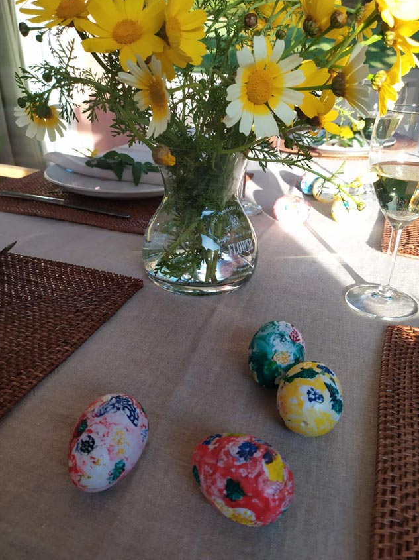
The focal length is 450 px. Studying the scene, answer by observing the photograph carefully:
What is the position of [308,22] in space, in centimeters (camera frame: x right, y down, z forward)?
(9, -23, 40)

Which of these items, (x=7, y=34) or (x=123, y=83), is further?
(x=7, y=34)

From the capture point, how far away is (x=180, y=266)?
0.55 metres

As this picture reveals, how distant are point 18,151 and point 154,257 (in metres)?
2.71

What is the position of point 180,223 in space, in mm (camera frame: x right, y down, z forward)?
(-35, -69, 550)

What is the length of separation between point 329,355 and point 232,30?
1.18ft

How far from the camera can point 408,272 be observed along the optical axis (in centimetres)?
67

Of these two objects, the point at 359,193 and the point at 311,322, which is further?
the point at 359,193

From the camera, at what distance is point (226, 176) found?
539 mm

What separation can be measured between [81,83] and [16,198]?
453 mm

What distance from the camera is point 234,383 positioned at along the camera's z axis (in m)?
0.43

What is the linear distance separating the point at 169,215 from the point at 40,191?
0.46 m

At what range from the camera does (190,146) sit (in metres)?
0.50

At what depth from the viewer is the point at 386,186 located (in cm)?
54

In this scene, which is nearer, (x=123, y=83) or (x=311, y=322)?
(x=123, y=83)

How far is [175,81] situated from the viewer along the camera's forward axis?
20.5 inches

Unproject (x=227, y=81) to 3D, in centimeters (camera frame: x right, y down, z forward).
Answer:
(2, -19, 44)

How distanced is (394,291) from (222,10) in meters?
0.40

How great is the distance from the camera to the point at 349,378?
0.45m

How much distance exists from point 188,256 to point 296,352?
190mm

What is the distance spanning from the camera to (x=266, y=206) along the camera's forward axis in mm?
929

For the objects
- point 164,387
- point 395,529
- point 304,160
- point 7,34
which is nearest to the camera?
point 395,529

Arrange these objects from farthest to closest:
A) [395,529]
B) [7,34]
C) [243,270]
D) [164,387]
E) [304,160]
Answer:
[7,34] > [243,270] > [304,160] > [164,387] > [395,529]
